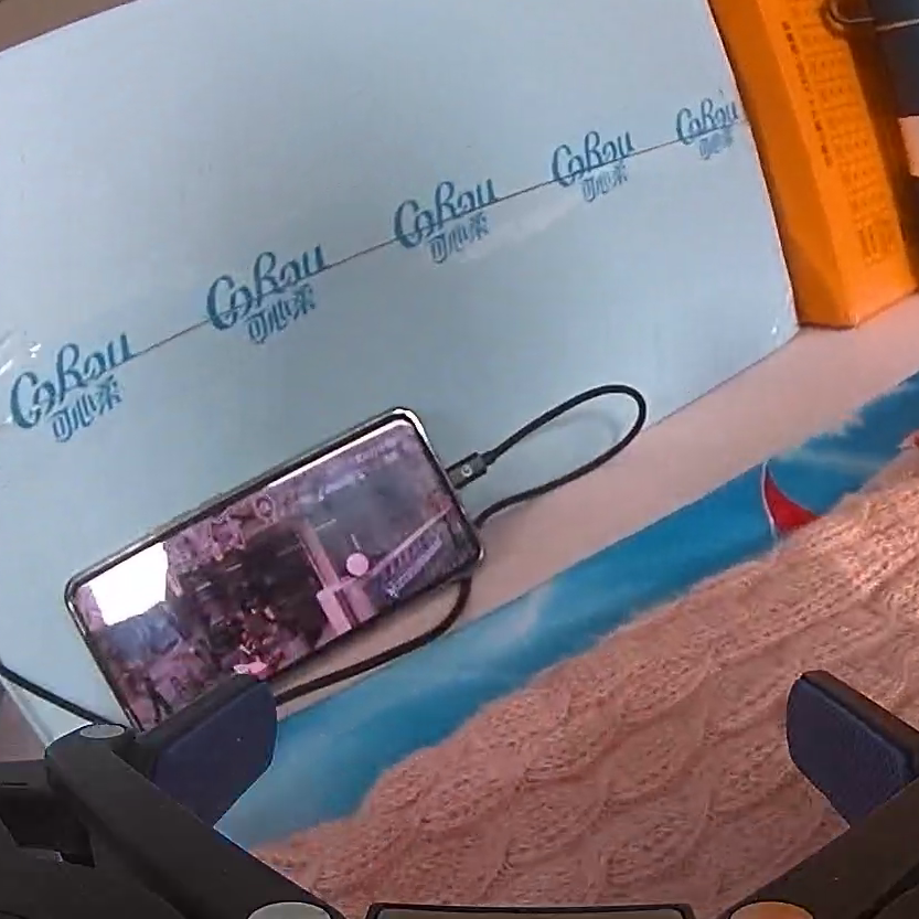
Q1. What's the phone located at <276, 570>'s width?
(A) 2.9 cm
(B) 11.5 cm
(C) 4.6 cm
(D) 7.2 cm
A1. D

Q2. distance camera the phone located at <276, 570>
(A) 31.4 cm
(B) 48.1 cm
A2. A

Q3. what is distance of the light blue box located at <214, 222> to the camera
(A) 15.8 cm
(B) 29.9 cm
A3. B

